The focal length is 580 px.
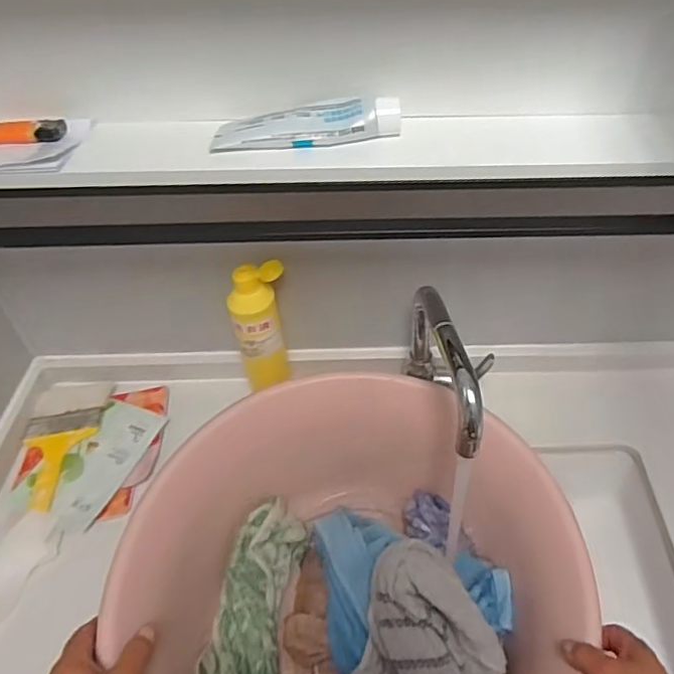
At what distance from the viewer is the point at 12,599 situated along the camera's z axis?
69.3 centimetres

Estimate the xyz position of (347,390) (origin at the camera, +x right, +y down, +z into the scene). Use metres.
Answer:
(0.017, 0.059, 0.730)

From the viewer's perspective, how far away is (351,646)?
63.6 centimetres

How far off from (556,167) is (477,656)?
460mm

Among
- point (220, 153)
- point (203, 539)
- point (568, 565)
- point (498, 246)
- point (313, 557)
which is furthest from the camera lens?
point (498, 246)

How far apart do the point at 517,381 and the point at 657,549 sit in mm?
275

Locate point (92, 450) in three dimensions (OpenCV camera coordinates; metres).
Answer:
(-0.296, 0.129, 0.789)

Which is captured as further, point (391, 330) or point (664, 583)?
point (391, 330)

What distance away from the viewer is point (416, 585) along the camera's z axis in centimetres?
59.2

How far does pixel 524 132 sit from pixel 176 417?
577 millimetres

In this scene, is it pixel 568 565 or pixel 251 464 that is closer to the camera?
pixel 568 565

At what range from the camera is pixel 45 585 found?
705 millimetres

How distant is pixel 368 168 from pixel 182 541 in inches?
16.04

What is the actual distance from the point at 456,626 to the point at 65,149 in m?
0.561

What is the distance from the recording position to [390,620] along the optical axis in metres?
0.603

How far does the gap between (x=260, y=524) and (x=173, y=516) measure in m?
0.134

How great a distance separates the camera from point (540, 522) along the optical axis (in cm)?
62.8

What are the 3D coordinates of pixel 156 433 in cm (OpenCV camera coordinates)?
(-22.3, 11.2, 79.7)

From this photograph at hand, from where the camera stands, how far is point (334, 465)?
759mm

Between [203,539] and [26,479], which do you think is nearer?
[203,539]

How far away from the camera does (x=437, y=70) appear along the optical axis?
23.86 inches

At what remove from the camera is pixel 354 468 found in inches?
30.17

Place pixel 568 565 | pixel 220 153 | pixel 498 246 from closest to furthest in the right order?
pixel 220 153
pixel 568 565
pixel 498 246
